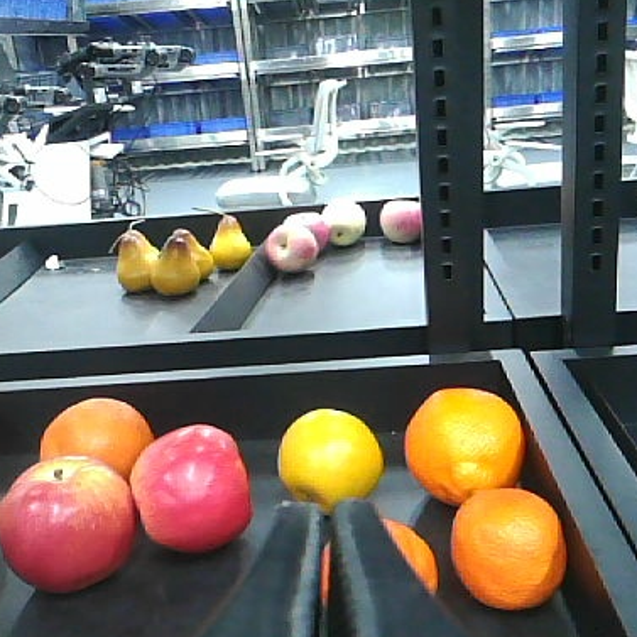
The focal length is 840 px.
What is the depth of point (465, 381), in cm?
78.6
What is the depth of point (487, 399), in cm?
65.7
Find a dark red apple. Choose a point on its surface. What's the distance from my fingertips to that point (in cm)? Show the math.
Where the fingertips would meet: pixel (325, 562), depth ≈ 12.0 cm
Dark red apple: pixel (66, 516), depth ≈ 57.0 cm
Ahead = object depth - fingertip depth = 57.0 - 12.0 = 45.0 cm
Right of the fingertips ≈ -17.5 cm
Down from the fingertips ≈ 8.1 cm
Total distance = sqrt(ahead^2 + right^2 + down^2) = sqrt(45.0^2 + (-17.5)^2 + 8.1^2) = 49.0 cm
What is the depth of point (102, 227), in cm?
156.0
